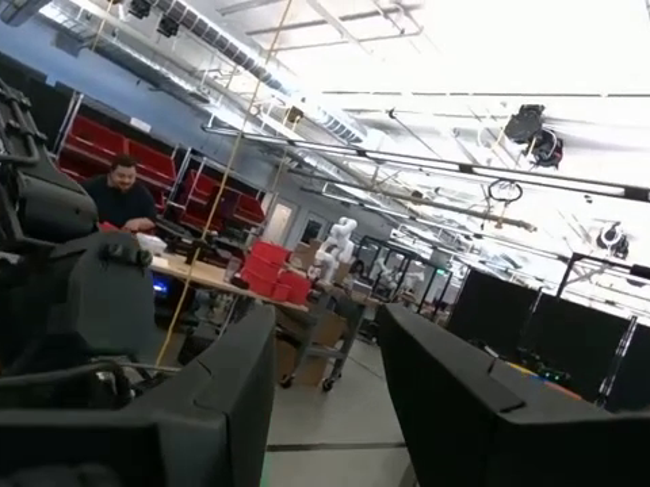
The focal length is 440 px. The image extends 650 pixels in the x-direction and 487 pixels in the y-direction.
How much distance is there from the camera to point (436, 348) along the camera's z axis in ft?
0.264

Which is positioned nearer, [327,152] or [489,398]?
[489,398]

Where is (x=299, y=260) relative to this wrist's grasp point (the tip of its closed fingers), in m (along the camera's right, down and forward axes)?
(-0.226, 0.127, 3.661)

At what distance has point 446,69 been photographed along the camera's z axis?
3672 mm

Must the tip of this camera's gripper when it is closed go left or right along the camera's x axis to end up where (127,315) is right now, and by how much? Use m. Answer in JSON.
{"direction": "left", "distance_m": 0.123}

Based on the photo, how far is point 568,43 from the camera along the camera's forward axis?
9.578 feet

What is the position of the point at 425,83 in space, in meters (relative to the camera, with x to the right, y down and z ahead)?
(0.872, -1.409, 3.948)

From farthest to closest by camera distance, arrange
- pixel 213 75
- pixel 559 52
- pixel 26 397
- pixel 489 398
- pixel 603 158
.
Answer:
pixel 213 75, pixel 603 158, pixel 559 52, pixel 26 397, pixel 489 398

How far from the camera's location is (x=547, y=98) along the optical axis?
3.567m

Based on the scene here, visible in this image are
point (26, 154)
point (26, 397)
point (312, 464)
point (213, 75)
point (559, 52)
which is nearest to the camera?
point (26, 397)

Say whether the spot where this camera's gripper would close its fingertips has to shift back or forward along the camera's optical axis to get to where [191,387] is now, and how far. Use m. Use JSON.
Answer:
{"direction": "back", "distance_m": 0.047}

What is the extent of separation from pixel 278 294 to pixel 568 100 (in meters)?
2.618

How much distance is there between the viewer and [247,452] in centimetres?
6.9

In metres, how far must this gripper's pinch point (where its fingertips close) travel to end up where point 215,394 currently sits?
0.052

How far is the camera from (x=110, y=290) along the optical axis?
0.251 m

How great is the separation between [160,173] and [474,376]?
4.494m

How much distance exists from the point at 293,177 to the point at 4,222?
16.482 ft

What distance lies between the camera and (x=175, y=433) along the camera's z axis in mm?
37

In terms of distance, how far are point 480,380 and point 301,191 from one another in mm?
5211

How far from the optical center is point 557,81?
3.314 m

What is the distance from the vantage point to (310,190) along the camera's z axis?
525.2 cm

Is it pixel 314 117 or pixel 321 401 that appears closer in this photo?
pixel 321 401

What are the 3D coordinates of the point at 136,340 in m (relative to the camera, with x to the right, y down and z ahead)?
(-0.119, 0.061, 0.265)

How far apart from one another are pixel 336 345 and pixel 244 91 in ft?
9.371

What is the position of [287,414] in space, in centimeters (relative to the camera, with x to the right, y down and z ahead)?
(-26.1, 117.3, 297.8)

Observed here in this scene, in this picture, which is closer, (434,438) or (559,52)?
(434,438)

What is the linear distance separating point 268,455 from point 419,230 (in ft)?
11.258
